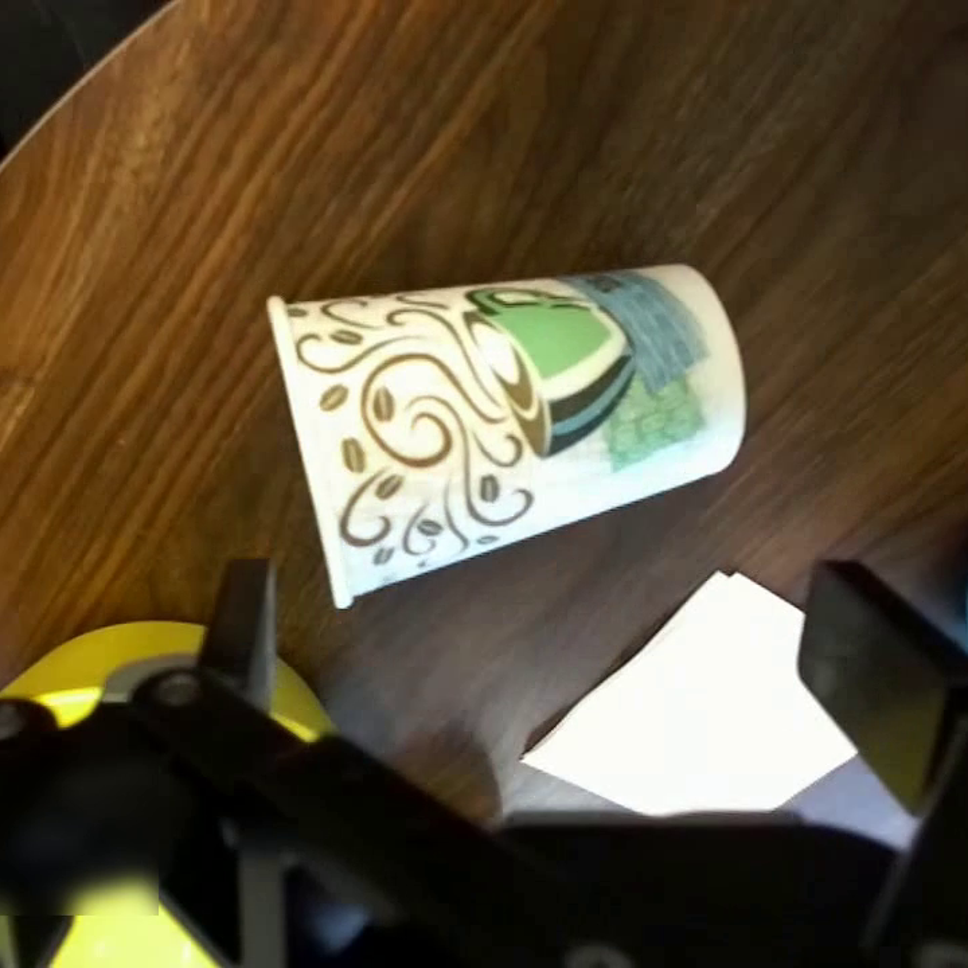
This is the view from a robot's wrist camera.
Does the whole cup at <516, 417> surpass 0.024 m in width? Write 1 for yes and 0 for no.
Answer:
1
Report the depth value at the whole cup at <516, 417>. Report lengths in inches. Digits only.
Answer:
8.5
